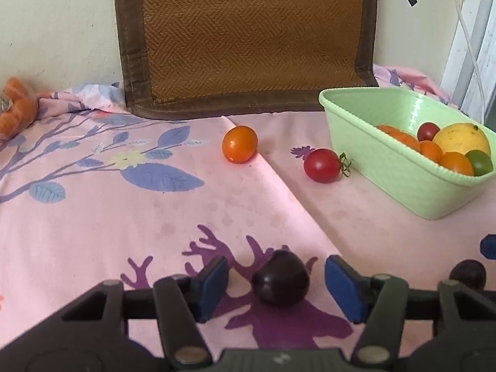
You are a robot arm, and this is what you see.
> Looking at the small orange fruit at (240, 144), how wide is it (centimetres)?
2.9 cm
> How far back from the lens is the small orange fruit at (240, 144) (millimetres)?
245 mm
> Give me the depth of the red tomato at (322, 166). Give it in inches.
9.4 in
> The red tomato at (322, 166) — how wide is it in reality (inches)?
1.2 in
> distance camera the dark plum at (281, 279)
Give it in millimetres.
145 mm
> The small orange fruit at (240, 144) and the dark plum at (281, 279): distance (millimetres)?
132 mm
